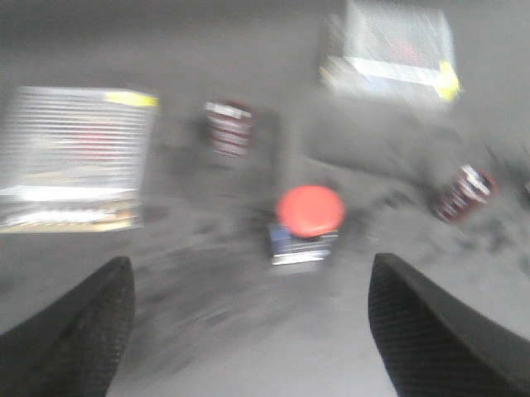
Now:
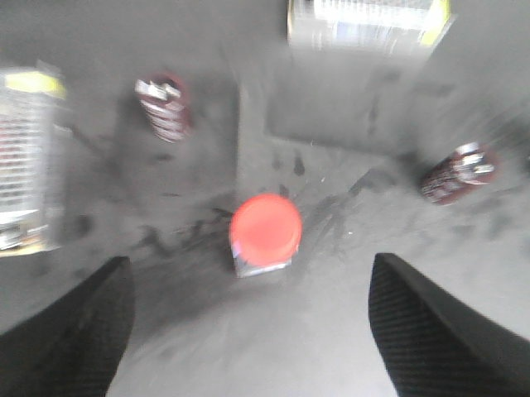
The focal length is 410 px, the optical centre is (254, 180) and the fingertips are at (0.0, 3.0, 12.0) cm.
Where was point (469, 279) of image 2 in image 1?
[472, 285]
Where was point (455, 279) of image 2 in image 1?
[460, 284]
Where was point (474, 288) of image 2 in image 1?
[477, 292]
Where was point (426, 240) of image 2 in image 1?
[436, 249]
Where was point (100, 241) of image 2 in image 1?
[168, 226]
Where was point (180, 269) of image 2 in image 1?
[230, 253]
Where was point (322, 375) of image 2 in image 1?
[343, 350]
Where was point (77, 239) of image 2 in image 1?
[149, 223]
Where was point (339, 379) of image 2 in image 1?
[358, 355]
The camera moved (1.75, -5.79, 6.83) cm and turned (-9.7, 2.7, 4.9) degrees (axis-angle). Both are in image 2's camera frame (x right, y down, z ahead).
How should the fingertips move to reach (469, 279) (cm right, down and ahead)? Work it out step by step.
In image 1: (472, 285)
Lens distortion: small
With the camera's turn undone = (472, 285) rotated by (9.7, -2.7, -4.9) degrees = (448, 195)
Shift in y = 195 - 279 = -84 px
Pixels from centre = 195 - 180 = 15 px
Depth = (focal length · move down - pixels from centre · move ahead) / shift = (410 · (-5.79) - 15 · 6.83) / (-84) = (-2373.9 - 102.45) / (-84) = -2476.35 / (-84) = 29.5 cm
Right of the camera ≈ 15.3 cm
Down from the camera ≈ 7.1 cm
Offset = (right, down, depth) - fingertips = (15.3, 7.1, 29.5) - (0.0, 3.0, 12.0) = (15.3, 4.1, 17.5) cm
If I closed now, would that point be between the fingertips? no
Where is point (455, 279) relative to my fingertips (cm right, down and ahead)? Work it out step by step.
In image 1: (460, 284)
Lens distortion: small
With the camera's turn undone = (460, 284) rotated by (9.7, -2.7, -4.9) degrees = (437, 195)
Shift in y = 195 - 279 = -84 px
Pixels from centre = 195 - 180 = 15 px
Depth = (focal length · move down - pixels from centre · move ahead) / shift = (410 · (-5.79) - 15 · 6.83) / (-84) = (-2373.9 - 102.45) / (-84) = -2476.35 / (-84) = 29.5 cm
Right of the camera ≈ 14.2 cm
Down from the camera ≈ 7.1 cm
Offset = (right, down, depth) - fingertips = (14.2, 7.1, 29.5) - (0.0, 3.0, 12.0) = (14.2, 4.1, 17.5) cm
If I closed now, would that point be between the fingertips? no
